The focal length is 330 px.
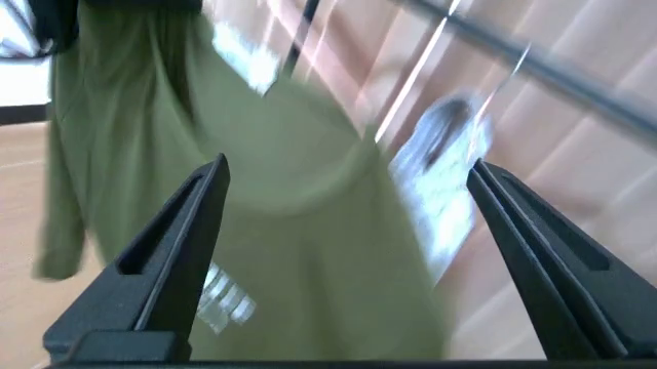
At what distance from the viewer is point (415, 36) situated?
590 millimetres

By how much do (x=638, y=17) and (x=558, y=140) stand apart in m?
0.185

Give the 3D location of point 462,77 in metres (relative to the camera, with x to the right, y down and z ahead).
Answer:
(0.236, -0.190, 0.576)

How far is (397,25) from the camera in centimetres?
59.0

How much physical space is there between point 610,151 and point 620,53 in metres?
0.145

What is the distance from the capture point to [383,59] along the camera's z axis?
0.623 m

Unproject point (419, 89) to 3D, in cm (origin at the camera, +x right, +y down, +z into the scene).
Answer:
(16.8, -17.5, 60.2)

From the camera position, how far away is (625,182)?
524mm

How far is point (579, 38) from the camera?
487 mm

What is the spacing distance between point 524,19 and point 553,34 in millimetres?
49

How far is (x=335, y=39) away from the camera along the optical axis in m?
0.674

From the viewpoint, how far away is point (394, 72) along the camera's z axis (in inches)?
24.43

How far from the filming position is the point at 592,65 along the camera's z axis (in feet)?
1.600

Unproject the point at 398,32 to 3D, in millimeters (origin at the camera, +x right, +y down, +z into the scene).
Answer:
(131, -277, 596)

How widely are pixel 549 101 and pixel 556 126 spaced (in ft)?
0.138

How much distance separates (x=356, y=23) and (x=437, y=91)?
200 mm

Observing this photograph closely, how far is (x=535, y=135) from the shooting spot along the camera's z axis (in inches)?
22.18
